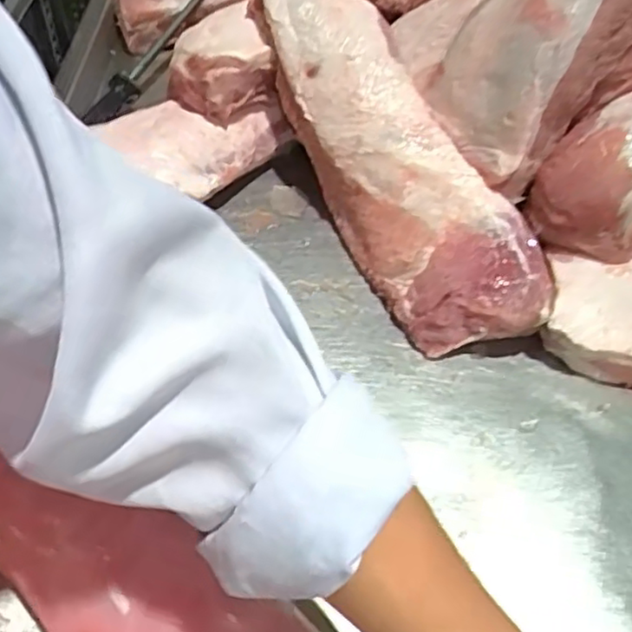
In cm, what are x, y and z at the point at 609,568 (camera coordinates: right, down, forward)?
(21.8, 18.8, 51.5)

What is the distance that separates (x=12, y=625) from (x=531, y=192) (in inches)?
22.22

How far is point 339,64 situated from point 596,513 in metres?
0.47

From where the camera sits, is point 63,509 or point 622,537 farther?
point 622,537

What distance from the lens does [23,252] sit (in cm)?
23.1

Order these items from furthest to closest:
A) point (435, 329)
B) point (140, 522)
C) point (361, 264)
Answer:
point (361, 264) → point (435, 329) → point (140, 522)

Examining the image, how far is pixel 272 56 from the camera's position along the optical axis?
68.7cm

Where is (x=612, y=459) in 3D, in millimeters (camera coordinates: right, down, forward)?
(247, 120, 575)

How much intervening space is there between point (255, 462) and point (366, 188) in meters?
0.42

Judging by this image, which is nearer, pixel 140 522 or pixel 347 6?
pixel 140 522

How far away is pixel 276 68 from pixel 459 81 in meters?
0.19

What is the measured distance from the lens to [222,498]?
0.984 ft

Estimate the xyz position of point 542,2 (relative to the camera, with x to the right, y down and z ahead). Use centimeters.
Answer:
(19.5, -27.2, 58.8)

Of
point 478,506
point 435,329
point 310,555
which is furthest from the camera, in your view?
point 435,329

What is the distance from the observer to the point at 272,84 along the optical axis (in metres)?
0.71

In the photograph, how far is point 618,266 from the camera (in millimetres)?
627

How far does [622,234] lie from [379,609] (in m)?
0.44

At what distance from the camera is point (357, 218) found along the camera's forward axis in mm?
668

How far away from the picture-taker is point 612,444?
584mm

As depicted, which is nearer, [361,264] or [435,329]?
[435,329]

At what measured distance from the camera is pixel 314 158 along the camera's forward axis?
0.70 meters

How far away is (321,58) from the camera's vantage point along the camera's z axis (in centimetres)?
66.5

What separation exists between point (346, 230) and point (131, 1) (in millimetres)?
429
